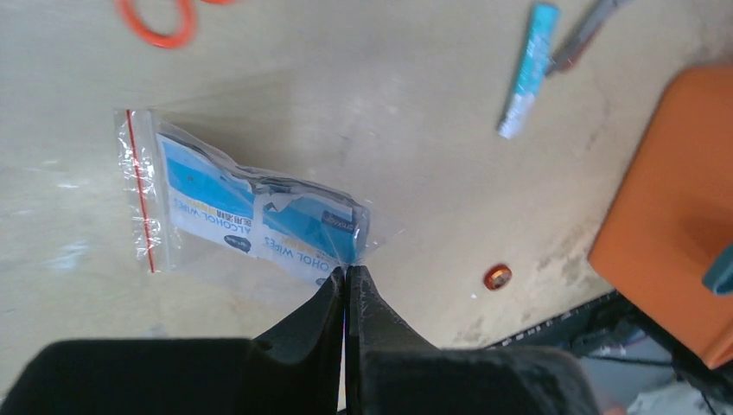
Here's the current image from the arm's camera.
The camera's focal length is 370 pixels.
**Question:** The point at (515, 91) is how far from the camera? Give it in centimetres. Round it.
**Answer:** 22

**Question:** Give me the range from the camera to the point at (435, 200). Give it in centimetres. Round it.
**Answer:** 25

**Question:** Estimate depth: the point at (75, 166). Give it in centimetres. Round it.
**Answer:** 16

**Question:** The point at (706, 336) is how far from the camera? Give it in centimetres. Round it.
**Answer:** 29

